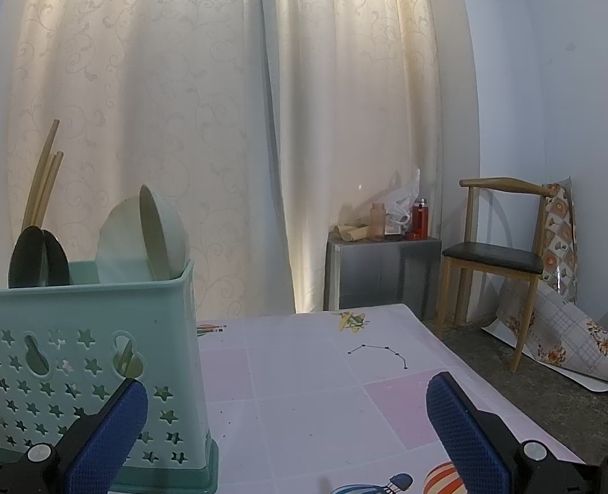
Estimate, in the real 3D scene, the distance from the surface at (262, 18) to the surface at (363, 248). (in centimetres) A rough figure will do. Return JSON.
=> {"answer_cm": 113}
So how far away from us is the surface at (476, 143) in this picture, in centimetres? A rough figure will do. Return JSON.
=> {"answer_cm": 144}
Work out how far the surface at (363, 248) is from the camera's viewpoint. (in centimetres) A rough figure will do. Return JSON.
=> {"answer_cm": 138}
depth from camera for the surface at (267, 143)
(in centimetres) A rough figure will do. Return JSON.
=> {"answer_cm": 137}
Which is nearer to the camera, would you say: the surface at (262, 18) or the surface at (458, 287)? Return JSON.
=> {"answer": "surface at (262, 18)"}
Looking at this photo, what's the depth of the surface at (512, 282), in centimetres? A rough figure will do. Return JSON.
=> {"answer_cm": 147}
